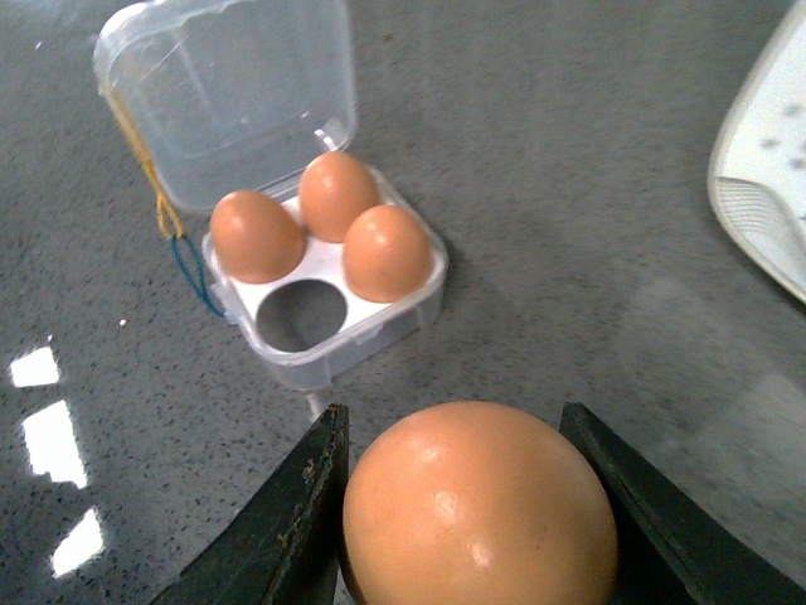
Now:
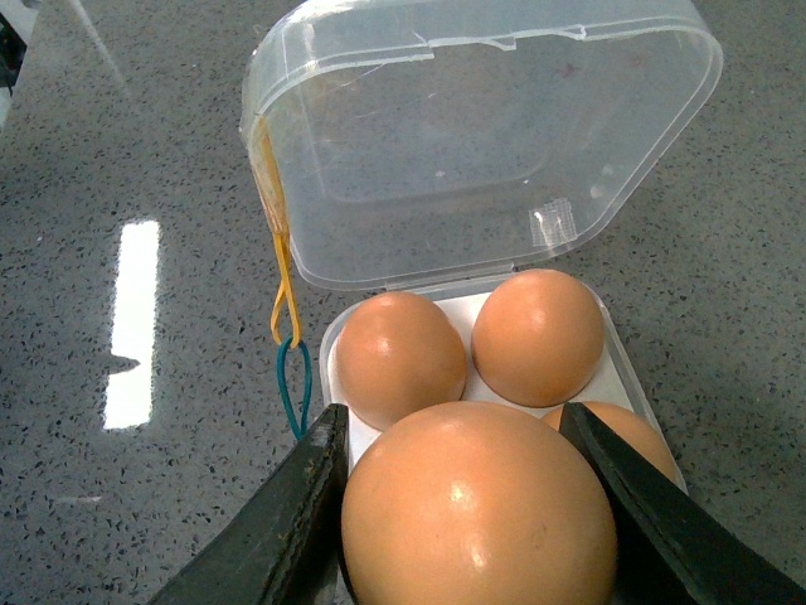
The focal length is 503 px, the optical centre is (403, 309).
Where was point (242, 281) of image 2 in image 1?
[141, 255]
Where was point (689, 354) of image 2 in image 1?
[458, 198]
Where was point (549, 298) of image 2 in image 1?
[330, 167]
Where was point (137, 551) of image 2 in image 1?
[123, 430]
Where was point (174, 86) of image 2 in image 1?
[35, 147]
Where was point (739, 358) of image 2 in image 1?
[489, 190]
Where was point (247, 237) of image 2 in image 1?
[135, 228]
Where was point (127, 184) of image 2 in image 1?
[24, 224]
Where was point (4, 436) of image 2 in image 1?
out of view
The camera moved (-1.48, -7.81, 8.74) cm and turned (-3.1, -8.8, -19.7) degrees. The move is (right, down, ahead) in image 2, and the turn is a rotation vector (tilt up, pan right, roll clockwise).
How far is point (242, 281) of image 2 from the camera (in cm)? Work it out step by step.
Same point in image 1: (141, 255)
Lens distortion: small
Without the rotation = (141, 255) rotated by (3.1, 8.8, 19.7) degrees = (264, 163)
Parallax in y = 163 − 281 = -118 px
Pixels from centre = 163 − 309 = -146 px
Depth = (focal length × move down − pixels from centre × move ahead) ÷ parallax = (503 × (-7.81) − (-146) × 8.74) ÷ (-118) = (-3928.43 − (-1276.04)) ÷ (-118) = -2652.39 ÷ (-118) = 22.5 cm
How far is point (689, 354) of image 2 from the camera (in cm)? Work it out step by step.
Same point in image 1: (458, 198)
Lens distortion: small
Without the rotation = (458, 198) rotated by (3.1, 8.8, 19.7) degrees = (579, 205)
Parallax in y = 205 − 354 = -149 px
Pixels from centre = 205 − 309 = -104 px
Depth = (focal length × move down − pixels from centre × move ahead) ÷ parallax = (503 × (-7.81) − (-104) × 8.74) ÷ (-149) = (-3928.43 − (-908.96)) ÷ (-149) = -3019.47 ÷ (-149) = 20.3 cm
